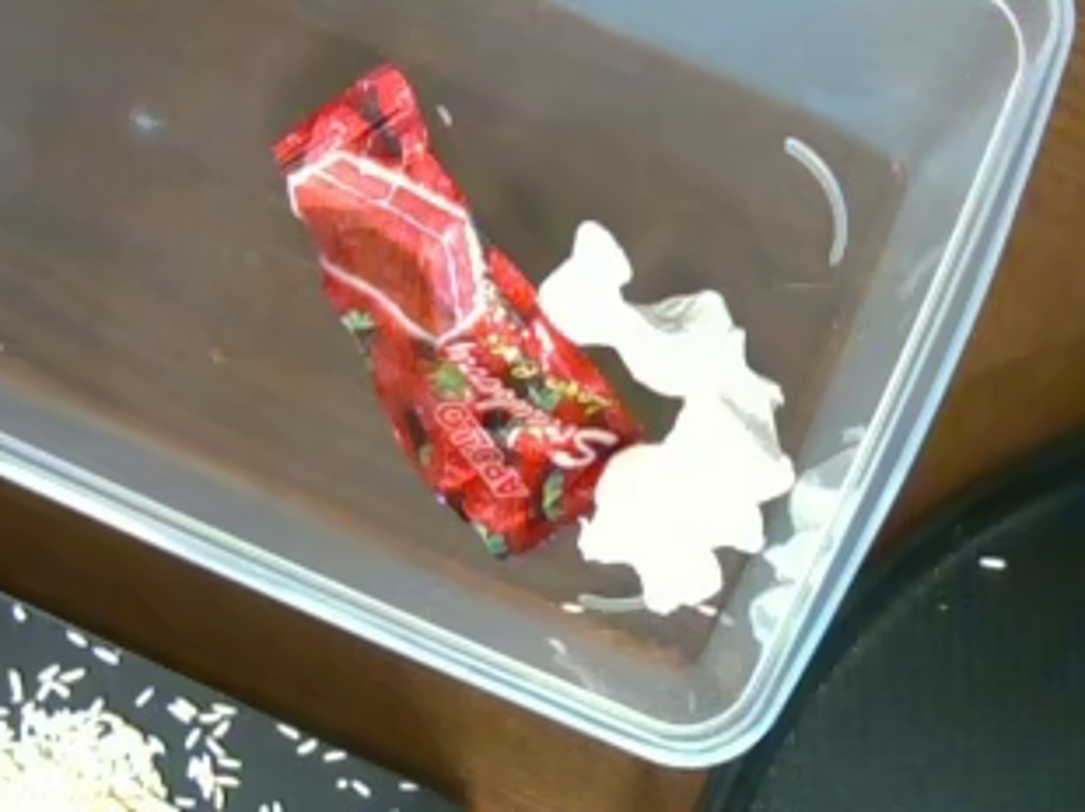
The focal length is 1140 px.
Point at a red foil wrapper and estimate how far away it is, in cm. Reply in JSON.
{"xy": [505, 414], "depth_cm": 31.2}
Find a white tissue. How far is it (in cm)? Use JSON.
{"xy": [684, 488], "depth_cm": 29.4}
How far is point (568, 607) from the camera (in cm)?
31.8
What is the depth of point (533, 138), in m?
0.33
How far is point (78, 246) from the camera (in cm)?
31.8
